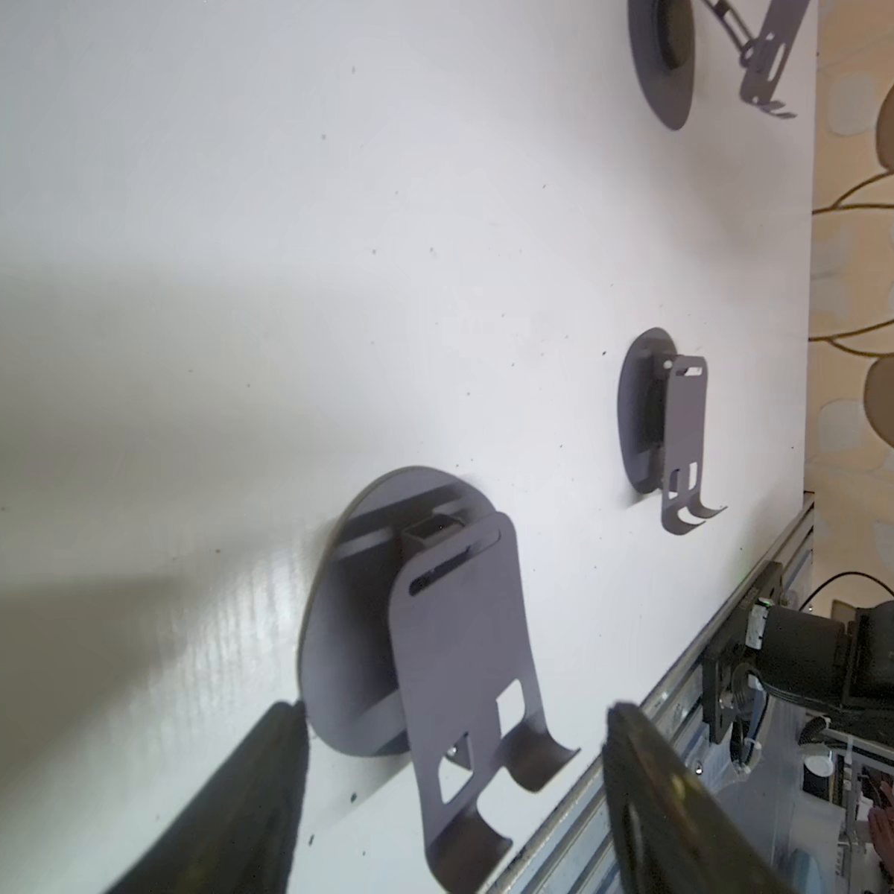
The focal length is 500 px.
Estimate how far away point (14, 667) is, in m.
0.093
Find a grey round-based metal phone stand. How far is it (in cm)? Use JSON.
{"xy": [660, 380], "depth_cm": 26.6}
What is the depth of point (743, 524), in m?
0.416
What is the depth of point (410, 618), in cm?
13.2
